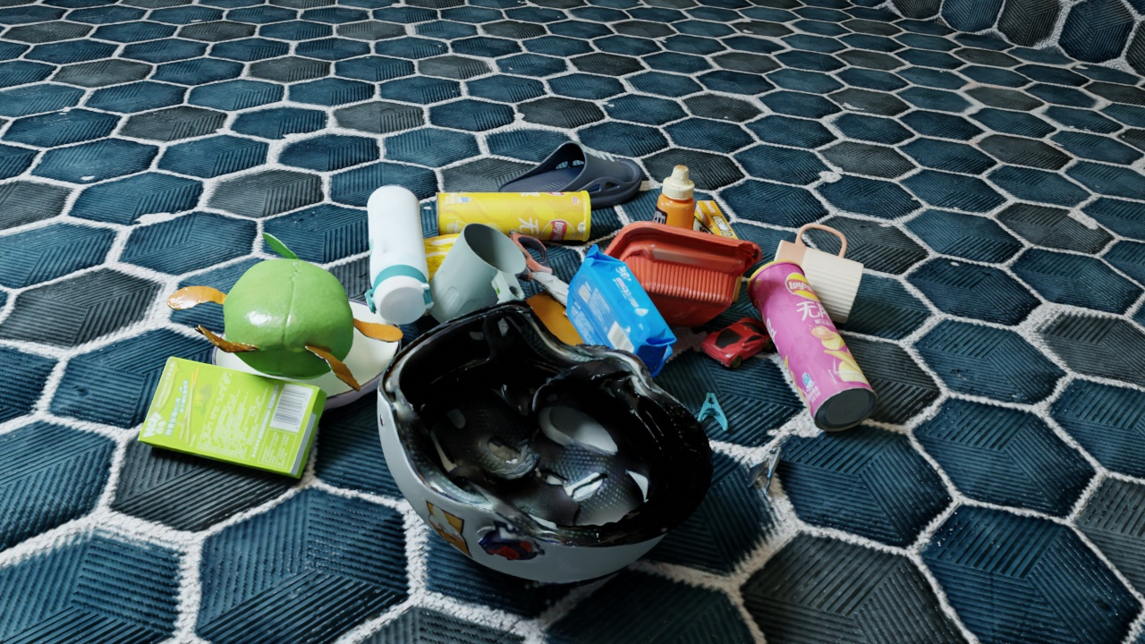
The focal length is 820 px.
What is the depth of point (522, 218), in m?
1.11
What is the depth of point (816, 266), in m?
1.00
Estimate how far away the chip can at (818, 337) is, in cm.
91.7
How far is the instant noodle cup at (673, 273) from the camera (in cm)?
95.9
